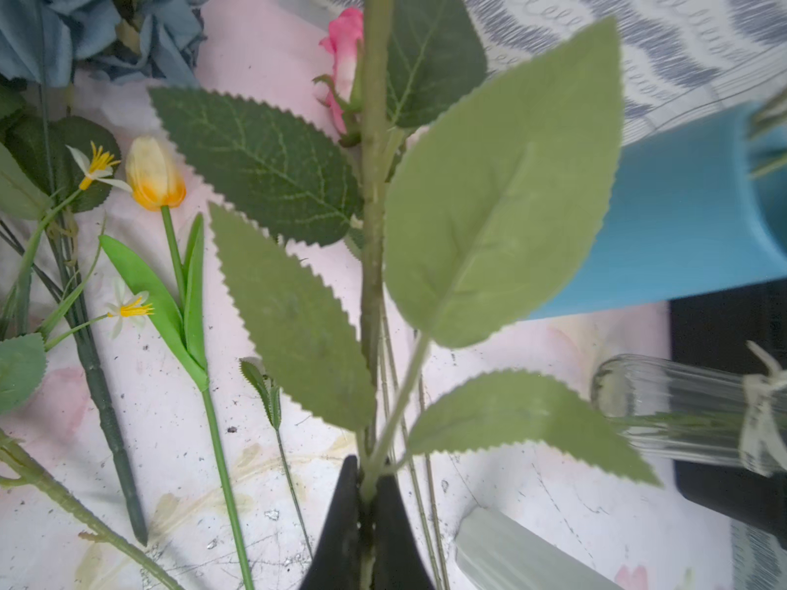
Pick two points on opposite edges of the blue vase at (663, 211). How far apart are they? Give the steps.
Actual size ≈ 7.3 cm
Endpoints: (650, 137), (680, 297)
Size in pixels = √((680 - 650)² + (297 - 137)²) = 163 px
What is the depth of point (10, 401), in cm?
17.2
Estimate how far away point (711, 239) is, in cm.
13.3
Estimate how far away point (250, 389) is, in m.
0.245
